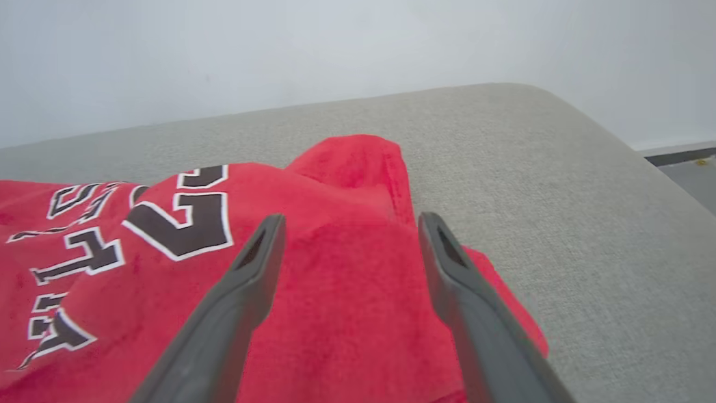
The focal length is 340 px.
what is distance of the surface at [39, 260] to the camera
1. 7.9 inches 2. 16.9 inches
1.
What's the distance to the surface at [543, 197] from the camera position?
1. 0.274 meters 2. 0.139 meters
1.
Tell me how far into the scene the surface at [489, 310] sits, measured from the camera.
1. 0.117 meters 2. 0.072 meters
2.
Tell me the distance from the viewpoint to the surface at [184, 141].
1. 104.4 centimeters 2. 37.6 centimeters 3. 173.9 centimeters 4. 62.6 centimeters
2.
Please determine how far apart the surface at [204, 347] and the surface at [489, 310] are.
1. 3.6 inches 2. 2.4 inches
2.
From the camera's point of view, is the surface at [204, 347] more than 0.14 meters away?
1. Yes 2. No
2.
